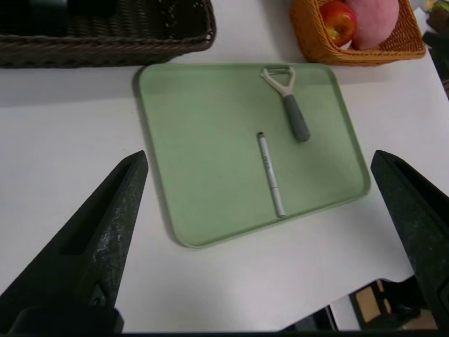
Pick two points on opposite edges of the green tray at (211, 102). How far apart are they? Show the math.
True size ≈ 26.5 cm
Edges: (228, 64), (277, 222)
Size in the image = √((277 − 228)² + (222 − 64)²) = 165 px
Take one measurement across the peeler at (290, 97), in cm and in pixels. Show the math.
True size ≈ 12.4 cm
Edges: (275, 68), (308, 129)
Size in the image = √((308 − 275)² + (129 − 68)²) = 69 px
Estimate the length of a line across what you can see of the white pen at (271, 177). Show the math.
True size ≈ 13.6 cm
Edges: (260, 132), (281, 217)
Size in the image = √((281 − 260)² + (217 − 132)²) = 88 px
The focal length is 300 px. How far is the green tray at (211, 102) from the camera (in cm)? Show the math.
Distance from the camera = focal length × true size ÷ size in the image = 300 × 26.5 ÷ 165 = 48.2 cm
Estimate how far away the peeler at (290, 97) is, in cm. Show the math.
Distance from the camera = focal length × true size ÷ size in the image = 300 × 12.4 ÷ 69 = 53.9 cm
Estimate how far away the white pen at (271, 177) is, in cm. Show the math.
Distance from the camera = focal length × true size ÷ size in the image = 300 × 13.6 ÷ 88 = 46.4 cm
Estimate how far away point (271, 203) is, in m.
0.466
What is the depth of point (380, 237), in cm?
54.7
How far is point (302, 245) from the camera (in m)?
0.473
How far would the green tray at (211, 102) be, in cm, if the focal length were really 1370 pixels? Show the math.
Distance from the camera = focal length × true size ÷ size in the image = 1370 × 26.5 ÷ 165 = 220.0 cm
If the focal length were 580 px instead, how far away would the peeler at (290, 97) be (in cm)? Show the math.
Distance from the camera = focal length × true size ÷ size in the image = 580 × 12.4 ÷ 69 = 104.2 cm
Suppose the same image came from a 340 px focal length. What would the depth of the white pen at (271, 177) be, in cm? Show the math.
Distance from the camera = focal length × true size ÷ size in the image = 340 × 13.6 ÷ 88 = 52.5 cm
